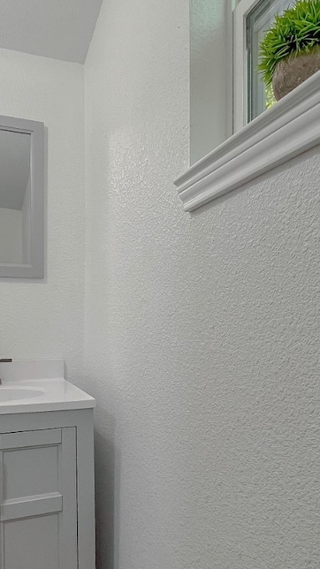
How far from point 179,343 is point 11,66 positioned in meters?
1.52

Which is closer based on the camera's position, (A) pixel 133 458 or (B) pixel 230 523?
(B) pixel 230 523

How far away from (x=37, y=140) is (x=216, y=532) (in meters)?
1.63

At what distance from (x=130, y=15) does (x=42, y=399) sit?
1.18 meters

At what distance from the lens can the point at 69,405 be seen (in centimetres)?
115

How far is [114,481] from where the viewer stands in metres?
1.24

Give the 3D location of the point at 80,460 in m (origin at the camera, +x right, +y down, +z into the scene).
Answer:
(-0.25, 0.54, 1.16)

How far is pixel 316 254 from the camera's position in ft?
1.80

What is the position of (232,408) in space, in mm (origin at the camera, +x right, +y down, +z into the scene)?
(121, 218, 686)

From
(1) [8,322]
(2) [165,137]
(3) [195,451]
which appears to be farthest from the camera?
(1) [8,322]

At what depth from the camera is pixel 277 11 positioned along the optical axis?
88cm

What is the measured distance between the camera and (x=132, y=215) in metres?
1.22

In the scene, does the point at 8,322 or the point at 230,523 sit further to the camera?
the point at 8,322

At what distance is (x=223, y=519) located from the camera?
68 cm

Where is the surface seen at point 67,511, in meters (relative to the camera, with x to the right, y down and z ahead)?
(-0.28, 0.69, 1.12)

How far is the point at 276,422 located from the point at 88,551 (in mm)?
907

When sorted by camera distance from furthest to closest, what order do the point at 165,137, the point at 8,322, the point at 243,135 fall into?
the point at 8,322
the point at 165,137
the point at 243,135

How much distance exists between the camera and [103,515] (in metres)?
1.32

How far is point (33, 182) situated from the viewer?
1.71 m

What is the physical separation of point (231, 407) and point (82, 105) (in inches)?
63.9

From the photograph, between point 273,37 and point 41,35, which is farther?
point 41,35

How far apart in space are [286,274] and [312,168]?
14 centimetres

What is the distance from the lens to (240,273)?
0.70 meters
